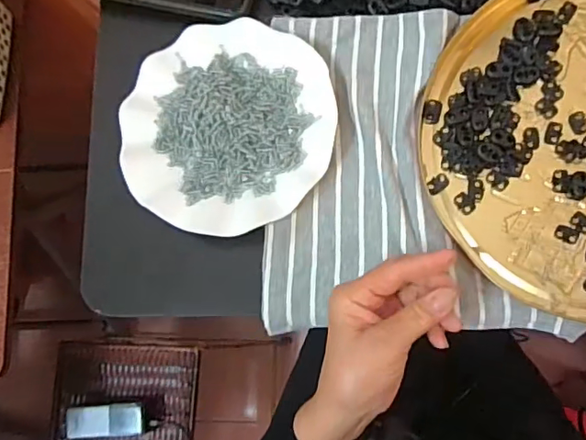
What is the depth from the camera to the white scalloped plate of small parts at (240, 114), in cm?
45.1
